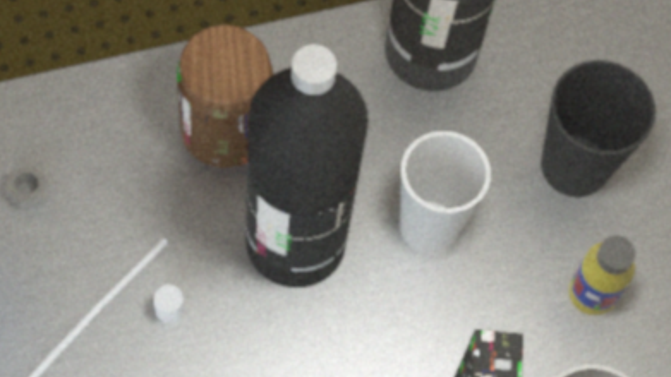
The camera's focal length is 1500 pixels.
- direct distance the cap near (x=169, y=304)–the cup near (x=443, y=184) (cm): 26
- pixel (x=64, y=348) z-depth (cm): 126
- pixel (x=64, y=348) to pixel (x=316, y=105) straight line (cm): 35
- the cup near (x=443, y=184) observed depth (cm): 131
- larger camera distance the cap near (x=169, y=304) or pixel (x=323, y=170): cap near (x=169, y=304)
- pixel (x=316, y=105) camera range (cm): 106
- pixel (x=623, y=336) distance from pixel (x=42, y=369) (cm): 50
